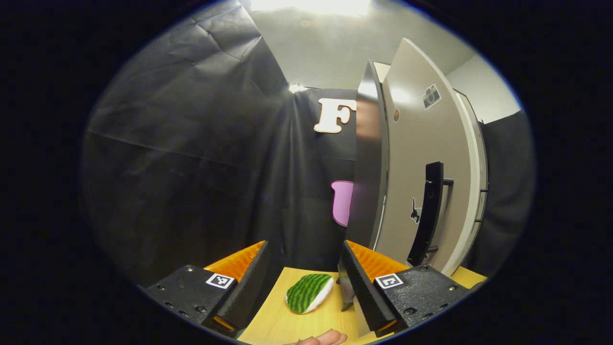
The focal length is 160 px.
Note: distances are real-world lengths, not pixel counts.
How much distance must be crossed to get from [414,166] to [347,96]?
879mm

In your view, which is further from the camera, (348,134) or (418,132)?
(348,134)

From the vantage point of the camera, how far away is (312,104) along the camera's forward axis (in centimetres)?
93.9

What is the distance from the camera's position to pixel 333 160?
2.779 ft

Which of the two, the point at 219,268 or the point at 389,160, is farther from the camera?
the point at 389,160

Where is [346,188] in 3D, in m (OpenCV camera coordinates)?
(0.197, 0.075, 0.724)

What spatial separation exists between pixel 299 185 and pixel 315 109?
57.5 centimetres

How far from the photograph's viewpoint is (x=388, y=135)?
1.172 feet

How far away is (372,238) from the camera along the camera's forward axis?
1.082ft

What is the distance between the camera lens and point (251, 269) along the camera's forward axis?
3.50 inches

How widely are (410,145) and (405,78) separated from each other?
18.1 centimetres

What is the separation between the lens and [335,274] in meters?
0.514

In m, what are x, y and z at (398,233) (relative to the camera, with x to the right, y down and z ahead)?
(0.189, 0.137, 0.249)

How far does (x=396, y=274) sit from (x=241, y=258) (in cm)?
11.9

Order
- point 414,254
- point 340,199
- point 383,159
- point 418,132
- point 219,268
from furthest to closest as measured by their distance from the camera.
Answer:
point 340,199 → point 383,159 → point 418,132 → point 414,254 → point 219,268

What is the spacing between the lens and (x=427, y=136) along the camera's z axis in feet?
0.621

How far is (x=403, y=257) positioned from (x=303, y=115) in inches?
38.73

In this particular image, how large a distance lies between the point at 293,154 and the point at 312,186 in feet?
0.756

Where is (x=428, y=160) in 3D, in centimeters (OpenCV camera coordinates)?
(19.9, -2.5, 19.0)

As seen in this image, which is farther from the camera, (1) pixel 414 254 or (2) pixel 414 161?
(2) pixel 414 161

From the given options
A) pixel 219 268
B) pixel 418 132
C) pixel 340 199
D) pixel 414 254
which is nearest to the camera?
pixel 219 268

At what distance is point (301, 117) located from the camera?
0.939 metres

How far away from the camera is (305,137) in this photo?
35.23 inches
